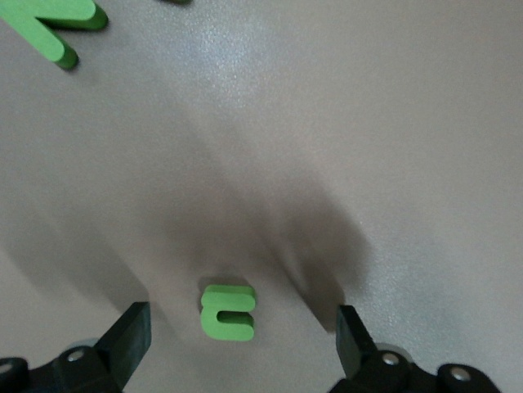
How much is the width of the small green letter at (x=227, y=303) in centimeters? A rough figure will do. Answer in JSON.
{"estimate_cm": 2}
